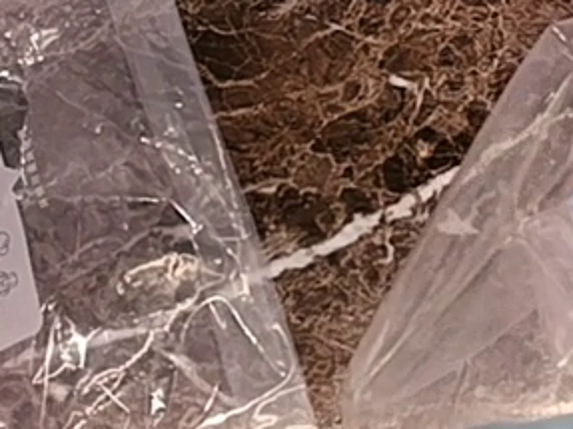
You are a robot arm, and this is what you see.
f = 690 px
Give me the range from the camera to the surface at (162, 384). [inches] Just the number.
8.9
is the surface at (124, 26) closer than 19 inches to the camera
Yes
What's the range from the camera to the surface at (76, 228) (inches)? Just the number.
8.9
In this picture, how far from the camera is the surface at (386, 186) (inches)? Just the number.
9.5
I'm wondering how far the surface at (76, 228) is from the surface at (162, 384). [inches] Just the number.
2.3
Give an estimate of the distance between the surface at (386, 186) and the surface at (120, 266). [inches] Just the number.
3.8
